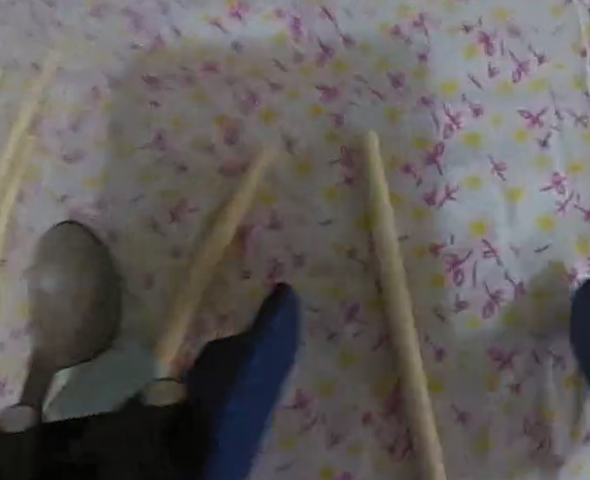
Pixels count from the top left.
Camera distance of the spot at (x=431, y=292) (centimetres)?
Depth: 12.9 centimetres.
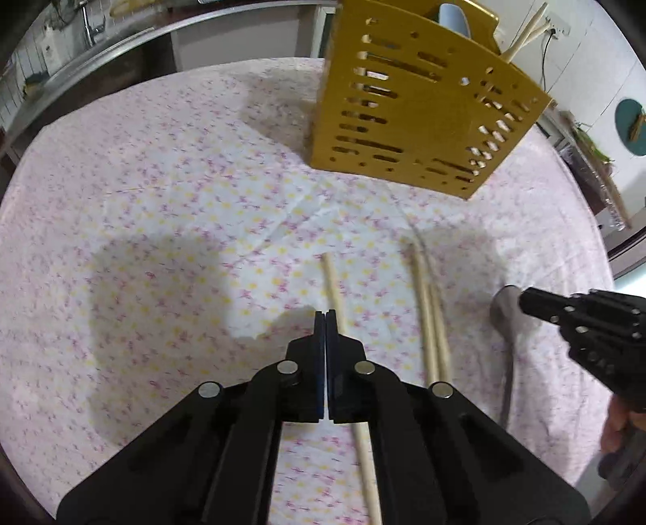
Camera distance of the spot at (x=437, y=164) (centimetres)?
Depth: 16.7 centimetres.
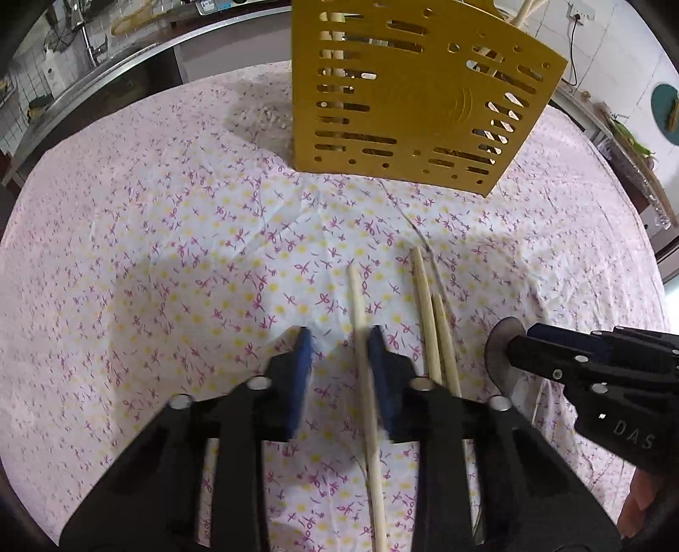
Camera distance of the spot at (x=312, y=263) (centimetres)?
Depth: 13.9 centimetres.
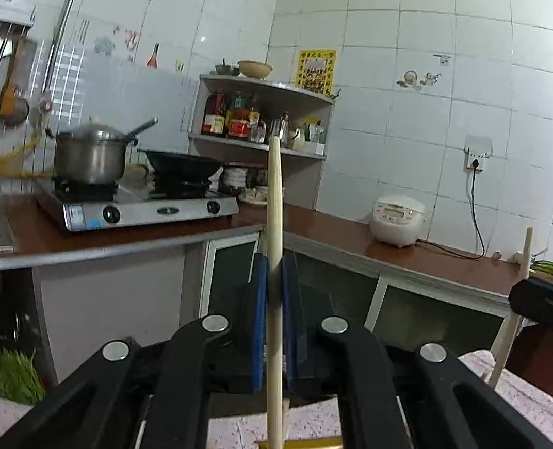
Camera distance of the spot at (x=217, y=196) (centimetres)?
Depth: 123.0 centimetres.
